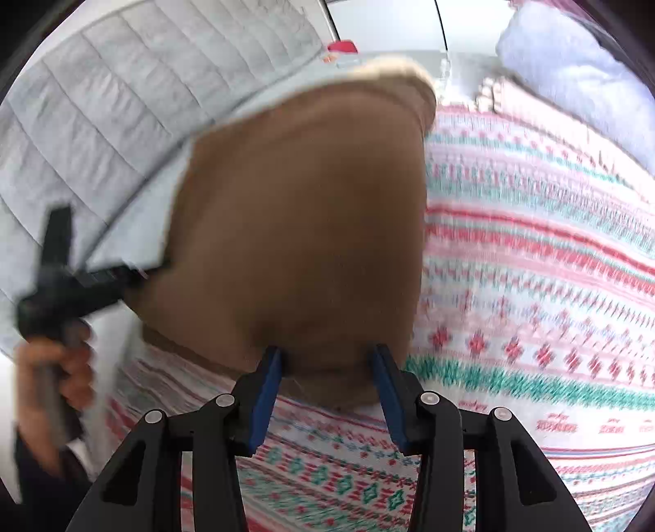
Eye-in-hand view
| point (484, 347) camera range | 15.3 centimetres |
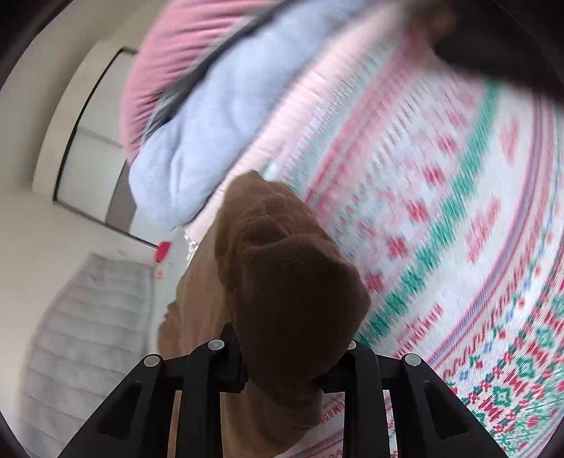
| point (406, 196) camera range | 13.3 centimetres |
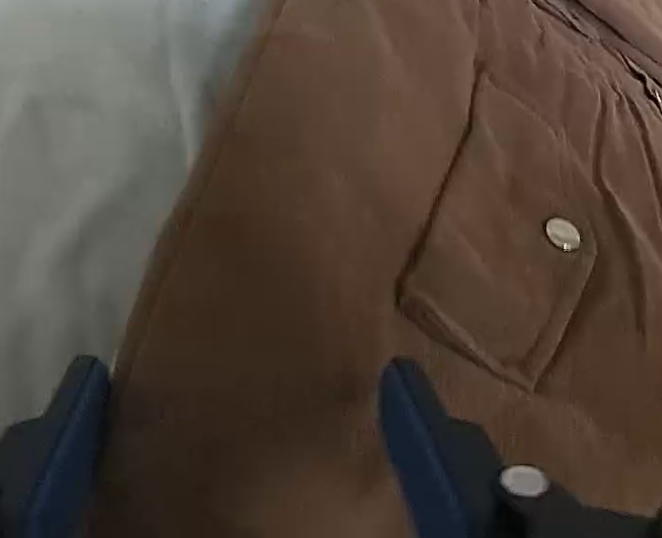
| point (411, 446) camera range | 9.9 centimetres |
